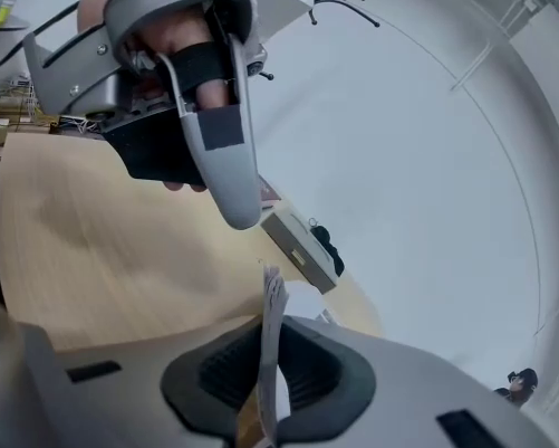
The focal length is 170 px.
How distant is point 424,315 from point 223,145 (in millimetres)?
1412

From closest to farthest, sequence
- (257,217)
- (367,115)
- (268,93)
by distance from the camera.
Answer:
(257,217) < (367,115) < (268,93)

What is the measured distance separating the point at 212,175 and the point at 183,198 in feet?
0.72

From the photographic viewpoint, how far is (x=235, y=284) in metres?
0.21

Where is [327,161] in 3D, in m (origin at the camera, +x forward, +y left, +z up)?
(0.910, -0.269, 0.353)

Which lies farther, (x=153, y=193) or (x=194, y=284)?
(x=153, y=193)

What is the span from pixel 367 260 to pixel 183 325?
1.00m

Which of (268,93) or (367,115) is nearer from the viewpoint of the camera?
(367,115)

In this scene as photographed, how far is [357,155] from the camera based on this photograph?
0.86m

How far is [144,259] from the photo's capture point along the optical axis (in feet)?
0.45

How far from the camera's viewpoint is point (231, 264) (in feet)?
0.77

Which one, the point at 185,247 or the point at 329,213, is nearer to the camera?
the point at 185,247

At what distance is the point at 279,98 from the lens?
3.063 feet

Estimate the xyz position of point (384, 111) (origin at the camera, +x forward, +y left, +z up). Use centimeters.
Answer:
(77.5, -58.8, 64.3)

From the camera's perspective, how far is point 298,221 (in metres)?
0.53

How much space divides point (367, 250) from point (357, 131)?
2.224 feet

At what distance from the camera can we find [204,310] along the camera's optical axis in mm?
153

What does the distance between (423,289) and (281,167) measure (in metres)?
1.17

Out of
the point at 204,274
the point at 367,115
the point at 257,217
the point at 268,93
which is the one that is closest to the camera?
the point at 257,217

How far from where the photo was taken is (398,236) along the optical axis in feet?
2.77

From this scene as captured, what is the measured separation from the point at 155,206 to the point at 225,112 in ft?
0.65

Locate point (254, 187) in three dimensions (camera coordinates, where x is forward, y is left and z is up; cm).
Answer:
(8.1, 1.2, 1.8)

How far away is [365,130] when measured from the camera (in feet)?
2.71
